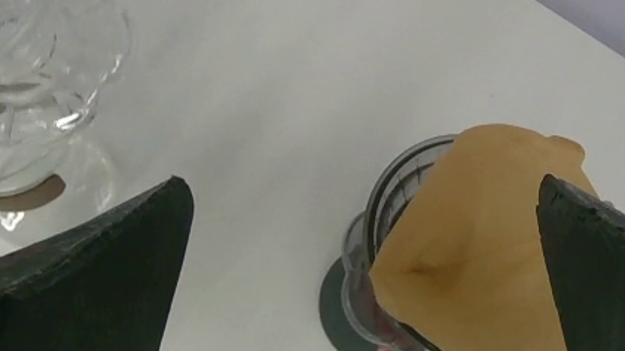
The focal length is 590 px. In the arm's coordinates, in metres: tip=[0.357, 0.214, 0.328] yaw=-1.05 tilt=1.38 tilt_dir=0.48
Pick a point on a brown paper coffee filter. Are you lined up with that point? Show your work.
Brown paper coffee filter: pixel (460, 272)
Going straight down, the gripper lands at: (265, 345)
Gap right in the picture: about 0.054 m
Gap up in the picture: about 0.000 m
Picture right, in the arm's axes = (cos(yaw), sin(yaw)) = (cos(-1.05), sin(-1.05)) = (0.498, -0.867)
Picture up, in the arm's axes = (-sin(yaw), cos(yaw)) = (0.867, 0.498)
Move = gap right * picture right + gap up * picture up = 0.054 * (0.498, -0.867) + 0.000 * (0.867, 0.498) = (0.027, -0.047) m
Target = tip + move = (0.357, 0.214) + (0.027, -0.047) = (0.384, 0.167) m
Length of the move = sqrt(0.027^2 + (-0.047)^2) = 0.054 m
Lined up (within 0.02 m)? 0.054 >= 0.02, so no
